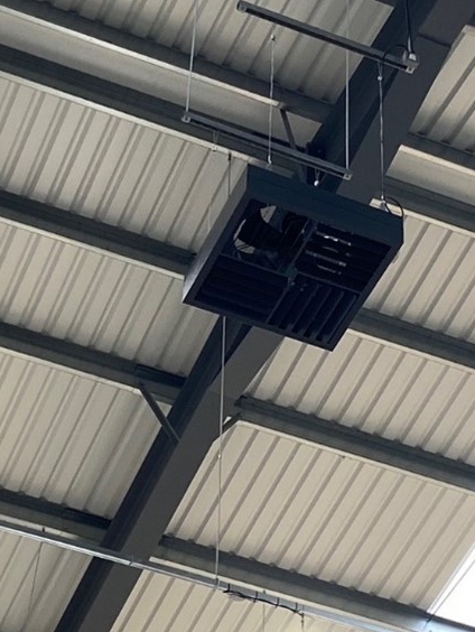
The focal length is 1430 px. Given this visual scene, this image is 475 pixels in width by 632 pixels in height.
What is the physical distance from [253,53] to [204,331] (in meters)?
2.95

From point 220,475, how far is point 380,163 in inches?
169

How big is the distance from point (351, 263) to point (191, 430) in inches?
184

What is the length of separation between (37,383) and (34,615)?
3104 mm

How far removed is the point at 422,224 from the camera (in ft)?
44.6

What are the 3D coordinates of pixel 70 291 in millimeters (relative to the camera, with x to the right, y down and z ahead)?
(-1626, -234, 13915)

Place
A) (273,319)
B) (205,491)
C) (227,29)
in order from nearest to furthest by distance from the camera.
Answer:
(273,319) < (227,29) < (205,491)

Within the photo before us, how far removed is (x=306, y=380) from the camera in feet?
48.0

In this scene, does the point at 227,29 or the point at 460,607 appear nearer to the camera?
the point at 227,29

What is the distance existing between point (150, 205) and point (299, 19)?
226 centimetres

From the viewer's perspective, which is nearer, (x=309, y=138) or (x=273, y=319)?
(x=273, y=319)

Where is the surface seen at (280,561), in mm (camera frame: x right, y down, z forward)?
(474, 2700, 15778)

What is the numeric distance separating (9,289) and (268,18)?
488cm

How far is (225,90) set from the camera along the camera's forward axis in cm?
1273

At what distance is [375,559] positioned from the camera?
51.7ft

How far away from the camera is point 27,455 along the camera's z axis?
1479 centimetres

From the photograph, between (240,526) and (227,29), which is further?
(240,526)

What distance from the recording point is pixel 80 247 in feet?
44.3

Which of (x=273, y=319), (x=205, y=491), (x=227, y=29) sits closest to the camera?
(x=273, y=319)

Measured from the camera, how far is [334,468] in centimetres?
1505

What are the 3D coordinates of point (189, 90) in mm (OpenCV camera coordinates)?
(-398, -1885, 11909)

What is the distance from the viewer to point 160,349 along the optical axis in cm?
1439

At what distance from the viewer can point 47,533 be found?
14.6 meters
